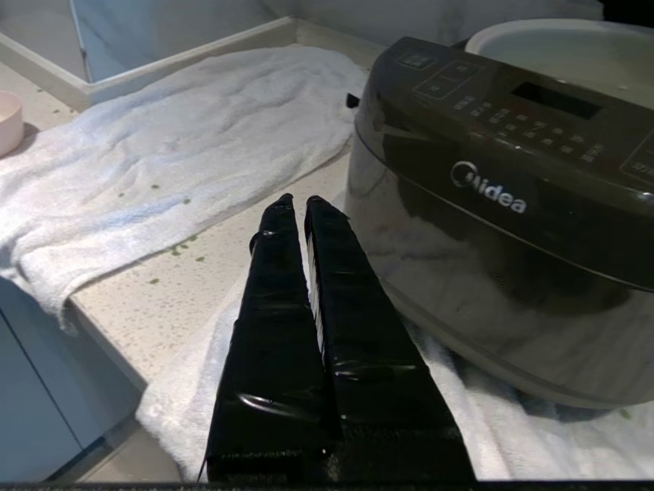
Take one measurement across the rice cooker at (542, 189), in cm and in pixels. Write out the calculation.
Physical span: about 18.9 cm
Edge pixels: (542, 72), (542, 396)
Span in the image = 396 - 72 = 324 px
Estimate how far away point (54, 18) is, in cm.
59.3
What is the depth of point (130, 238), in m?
0.450
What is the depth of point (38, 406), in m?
0.867
